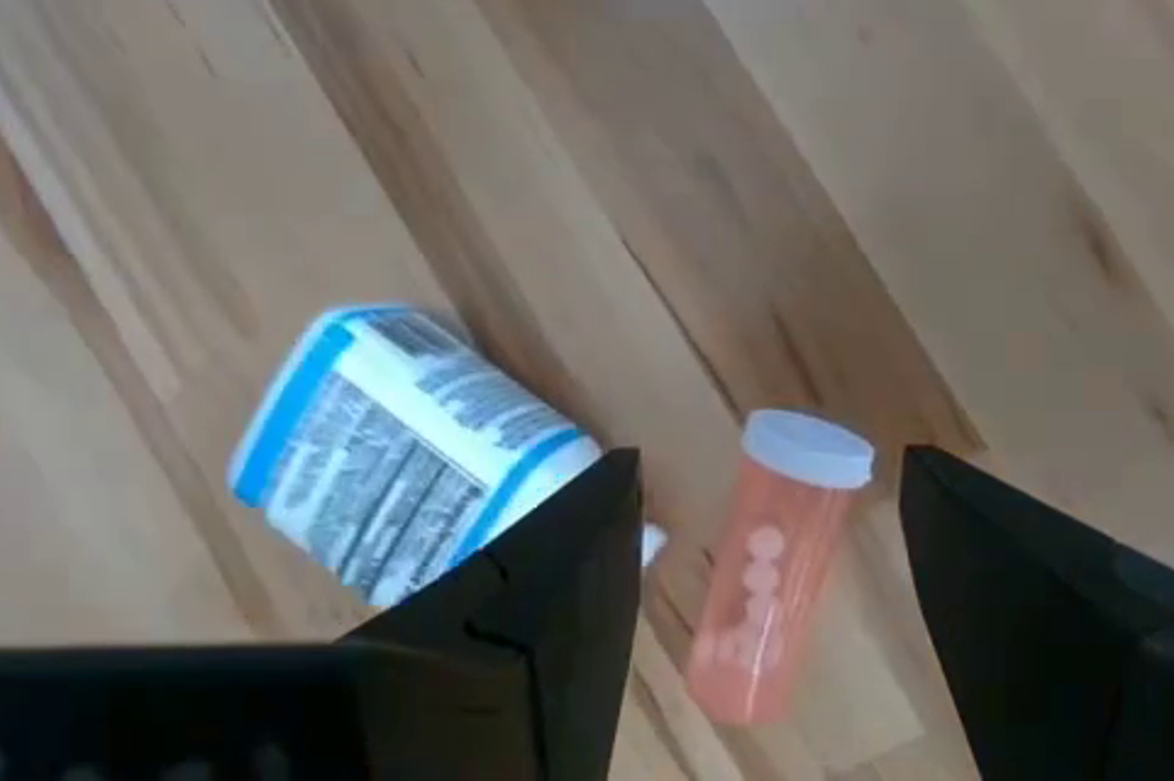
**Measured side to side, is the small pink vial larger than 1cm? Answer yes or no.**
Yes

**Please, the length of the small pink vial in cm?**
~7.1cm

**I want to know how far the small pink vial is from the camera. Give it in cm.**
~16.9cm

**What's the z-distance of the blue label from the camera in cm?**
~15.4cm

